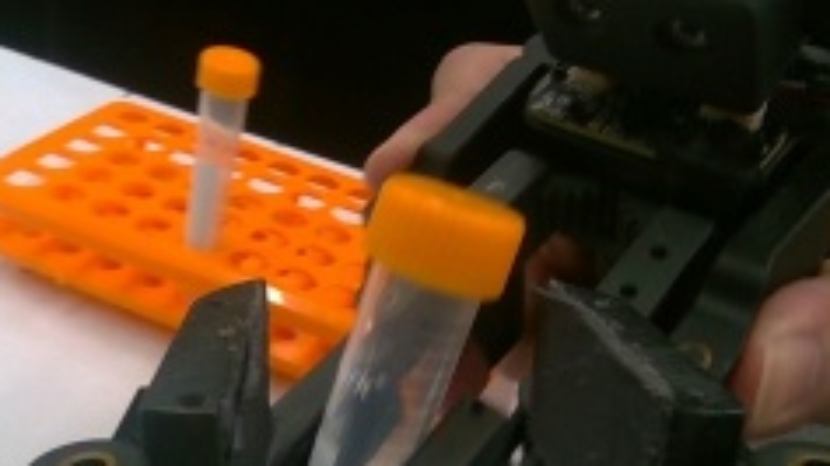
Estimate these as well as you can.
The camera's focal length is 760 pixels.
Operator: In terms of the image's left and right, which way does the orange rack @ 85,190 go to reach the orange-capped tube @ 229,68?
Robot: right
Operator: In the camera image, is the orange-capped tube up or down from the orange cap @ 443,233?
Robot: up
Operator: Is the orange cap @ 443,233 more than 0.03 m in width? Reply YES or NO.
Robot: NO
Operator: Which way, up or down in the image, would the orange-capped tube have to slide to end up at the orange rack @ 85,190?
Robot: down
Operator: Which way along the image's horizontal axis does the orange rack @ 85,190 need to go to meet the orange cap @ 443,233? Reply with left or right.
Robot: right
